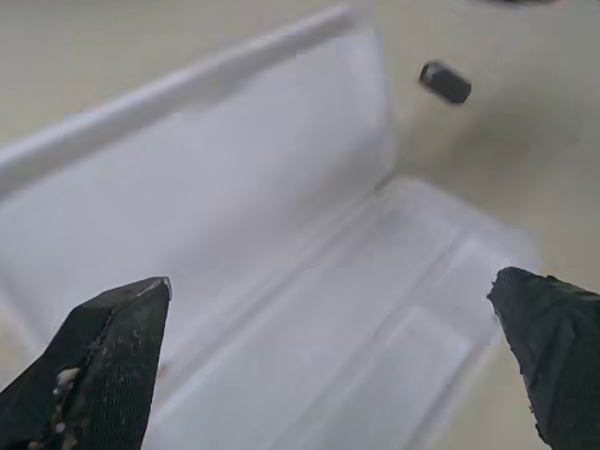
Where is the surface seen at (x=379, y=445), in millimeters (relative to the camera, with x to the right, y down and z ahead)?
(33, 91, 192)

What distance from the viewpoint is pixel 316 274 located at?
9.91 inches

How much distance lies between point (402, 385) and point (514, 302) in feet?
0.434

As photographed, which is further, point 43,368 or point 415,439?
point 415,439

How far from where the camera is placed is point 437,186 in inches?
12.31

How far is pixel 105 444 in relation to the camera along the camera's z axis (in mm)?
65

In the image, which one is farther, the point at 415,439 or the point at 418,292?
the point at 418,292

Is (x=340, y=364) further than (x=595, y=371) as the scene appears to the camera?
Yes

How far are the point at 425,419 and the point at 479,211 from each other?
147 mm

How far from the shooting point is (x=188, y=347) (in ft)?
0.697

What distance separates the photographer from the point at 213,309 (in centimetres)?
22.7

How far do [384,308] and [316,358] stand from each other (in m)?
0.047

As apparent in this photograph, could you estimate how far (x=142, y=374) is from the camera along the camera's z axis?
0.273 feet

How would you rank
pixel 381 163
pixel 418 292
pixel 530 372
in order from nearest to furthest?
1. pixel 530 372
2. pixel 418 292
3. pixel 381 163

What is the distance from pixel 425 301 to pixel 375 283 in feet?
0.090

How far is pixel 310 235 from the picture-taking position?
10.58 inches

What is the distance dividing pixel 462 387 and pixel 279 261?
0.108m

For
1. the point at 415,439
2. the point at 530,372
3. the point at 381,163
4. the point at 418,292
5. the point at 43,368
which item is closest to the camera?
the point at 43,368

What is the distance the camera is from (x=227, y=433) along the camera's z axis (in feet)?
0.620

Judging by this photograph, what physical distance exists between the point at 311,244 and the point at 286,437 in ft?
0.350

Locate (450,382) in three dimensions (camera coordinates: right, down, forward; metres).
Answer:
(0.069, 0.073, 0.217)

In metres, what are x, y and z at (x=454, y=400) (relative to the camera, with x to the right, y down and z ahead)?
(0.069, 0.079, 0.210)

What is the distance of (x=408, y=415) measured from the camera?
8.00 inches
